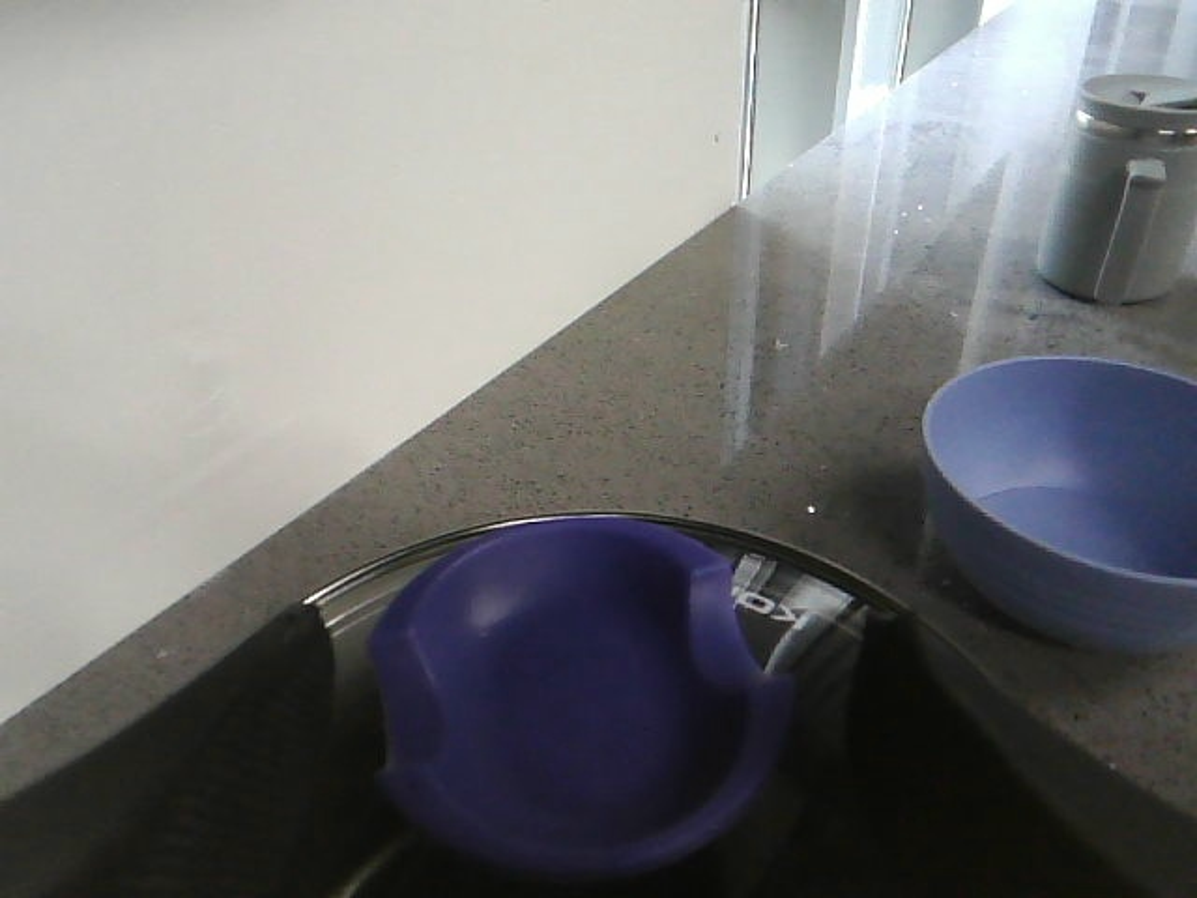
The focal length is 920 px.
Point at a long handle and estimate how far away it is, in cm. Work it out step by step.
Pixel: (1145, 182)
Edge pixels: (1113, 303), (1149, 160)
Size in pixels = √((1149 − 1113)² + (303 − 160)²) = 147 px
Real size ≈ 9.4 cm
Distance from the camera = focal length × real size ÷ size in pixels = 920 × 9.4 ÷ 147 = 58.8 cm
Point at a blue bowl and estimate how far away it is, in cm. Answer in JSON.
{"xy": [1061, 459], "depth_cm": 43.7}
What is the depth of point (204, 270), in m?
0.37
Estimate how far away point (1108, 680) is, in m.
0.36
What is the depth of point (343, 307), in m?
0.43
